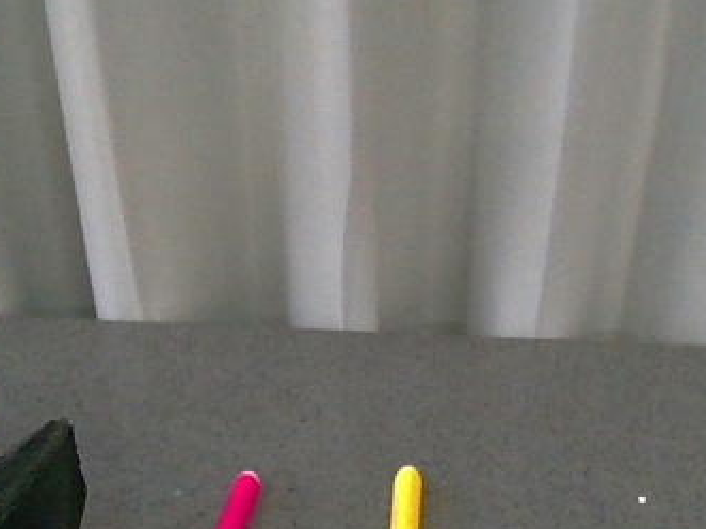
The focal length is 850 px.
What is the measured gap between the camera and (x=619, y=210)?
63.5cm

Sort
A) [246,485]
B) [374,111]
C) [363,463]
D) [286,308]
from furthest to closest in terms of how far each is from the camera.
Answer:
[286,308] > [374,111] > [363,463] > [246,485]

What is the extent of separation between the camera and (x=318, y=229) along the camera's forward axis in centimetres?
63.1

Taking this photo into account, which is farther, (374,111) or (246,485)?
(374,111)

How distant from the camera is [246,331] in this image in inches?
25.97

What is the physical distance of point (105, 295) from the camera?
66.6cm

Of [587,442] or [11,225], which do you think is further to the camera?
[11,225]

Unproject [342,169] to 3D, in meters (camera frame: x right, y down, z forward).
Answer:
(-0.008, -0.066, 0.592)

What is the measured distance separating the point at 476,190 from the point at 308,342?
17.1cm

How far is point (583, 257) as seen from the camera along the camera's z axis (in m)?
0.64

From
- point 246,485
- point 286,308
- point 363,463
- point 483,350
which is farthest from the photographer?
point 286,308

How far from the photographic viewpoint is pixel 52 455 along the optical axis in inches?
3.61

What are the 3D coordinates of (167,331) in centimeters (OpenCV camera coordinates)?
(-14.4, 5.2, 65.9)

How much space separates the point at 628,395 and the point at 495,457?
119 mm

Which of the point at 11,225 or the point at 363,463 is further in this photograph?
the point at 11,225

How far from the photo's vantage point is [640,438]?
54.8 centimetres

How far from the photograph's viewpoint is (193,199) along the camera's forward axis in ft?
2.12

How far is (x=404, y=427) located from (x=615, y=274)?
0.751 feet

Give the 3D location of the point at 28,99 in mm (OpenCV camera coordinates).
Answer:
(-243, -124, 632)

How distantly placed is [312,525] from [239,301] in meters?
0.27

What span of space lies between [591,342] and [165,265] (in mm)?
332

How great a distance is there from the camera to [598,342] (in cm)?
64.7

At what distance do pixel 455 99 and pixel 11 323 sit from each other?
0.39 m
